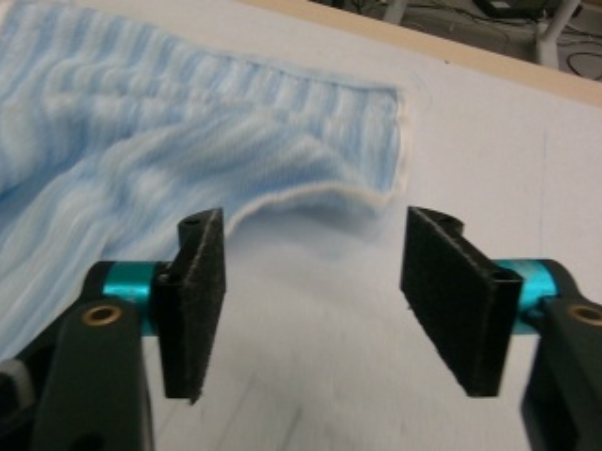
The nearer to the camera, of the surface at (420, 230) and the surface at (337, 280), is the surface at (420, 230).
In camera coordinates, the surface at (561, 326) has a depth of 7 centimetres.
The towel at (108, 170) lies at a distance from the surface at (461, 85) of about 23 centimetres.
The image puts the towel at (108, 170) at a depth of 18 centimetres.
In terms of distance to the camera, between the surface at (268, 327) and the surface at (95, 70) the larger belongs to the surface at (95, 70).
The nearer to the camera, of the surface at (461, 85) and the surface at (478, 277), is the surface at (478, 277).
